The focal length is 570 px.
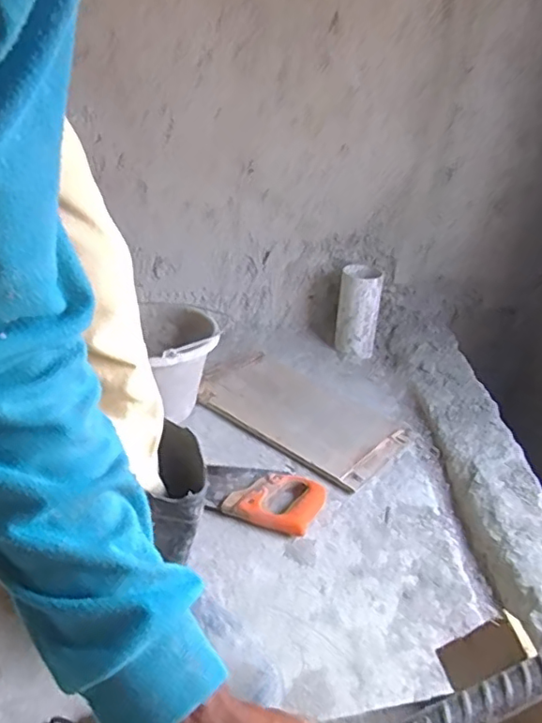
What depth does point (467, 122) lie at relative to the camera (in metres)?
1.133

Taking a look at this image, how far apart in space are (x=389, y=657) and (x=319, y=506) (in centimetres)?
23.2

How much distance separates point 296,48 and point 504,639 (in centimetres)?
97.5

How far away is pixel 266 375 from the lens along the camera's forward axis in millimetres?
1151

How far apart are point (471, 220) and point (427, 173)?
0.508 feet

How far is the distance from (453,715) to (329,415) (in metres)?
0.737

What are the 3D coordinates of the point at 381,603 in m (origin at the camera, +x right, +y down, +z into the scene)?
(0.144, 0.314, 0.747)

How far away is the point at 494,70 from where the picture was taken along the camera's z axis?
1.035 metres

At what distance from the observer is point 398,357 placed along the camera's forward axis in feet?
4.127

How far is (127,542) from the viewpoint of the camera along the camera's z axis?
294 mm

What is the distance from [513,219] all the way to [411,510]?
72.8 centimetres

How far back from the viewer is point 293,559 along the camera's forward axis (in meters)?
0.794

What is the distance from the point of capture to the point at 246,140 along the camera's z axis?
107.7 centimetres

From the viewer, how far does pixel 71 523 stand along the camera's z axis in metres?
0.284

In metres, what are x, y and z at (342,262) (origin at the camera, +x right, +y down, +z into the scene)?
(0.160, -0.220, 1.257)

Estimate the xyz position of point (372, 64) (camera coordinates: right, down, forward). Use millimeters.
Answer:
(189, -549, 1039)

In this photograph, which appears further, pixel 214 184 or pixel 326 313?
pixel 326 313

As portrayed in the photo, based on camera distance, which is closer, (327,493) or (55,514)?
(55,514)

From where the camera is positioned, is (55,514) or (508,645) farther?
(508,645)

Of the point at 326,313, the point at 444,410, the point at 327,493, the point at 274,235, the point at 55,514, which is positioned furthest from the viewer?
the point at 326,313

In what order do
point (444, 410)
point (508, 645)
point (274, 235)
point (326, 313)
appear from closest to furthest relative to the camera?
point (508, 645) < point (444, 410) < point (274, 235) < point (326, 313)

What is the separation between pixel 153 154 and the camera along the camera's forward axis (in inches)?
42.95

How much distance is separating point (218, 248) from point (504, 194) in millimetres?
647
